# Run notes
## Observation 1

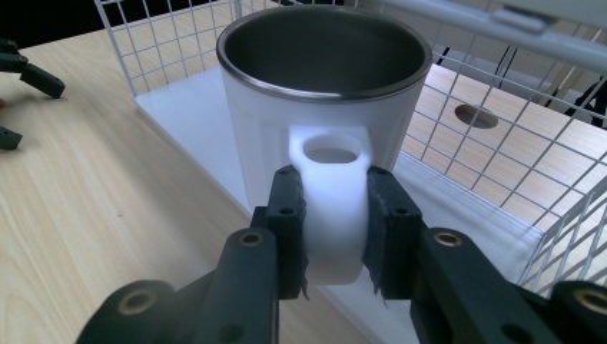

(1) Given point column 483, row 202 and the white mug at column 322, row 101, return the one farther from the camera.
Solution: point column 483, row 202
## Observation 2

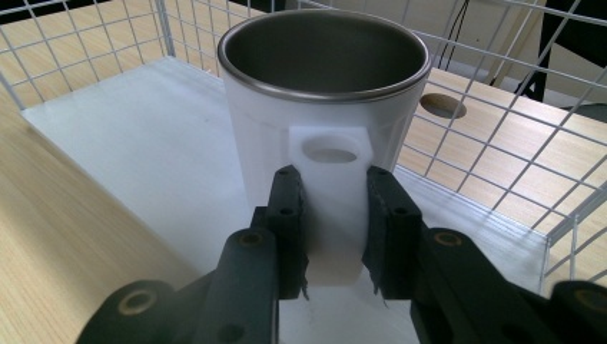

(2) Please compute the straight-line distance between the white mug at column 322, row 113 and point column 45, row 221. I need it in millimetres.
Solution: 220
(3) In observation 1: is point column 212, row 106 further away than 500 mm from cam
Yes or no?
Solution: No.
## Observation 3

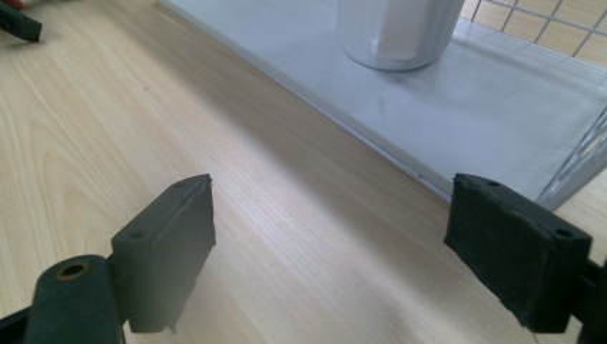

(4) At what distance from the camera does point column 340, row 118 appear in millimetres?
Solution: 202
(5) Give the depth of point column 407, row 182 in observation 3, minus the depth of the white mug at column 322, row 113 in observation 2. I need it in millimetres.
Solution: 85
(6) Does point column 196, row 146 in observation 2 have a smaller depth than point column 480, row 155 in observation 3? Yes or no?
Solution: No.
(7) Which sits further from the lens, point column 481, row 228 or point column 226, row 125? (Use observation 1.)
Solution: point column 226, row 125
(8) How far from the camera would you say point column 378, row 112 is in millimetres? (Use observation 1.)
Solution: 97
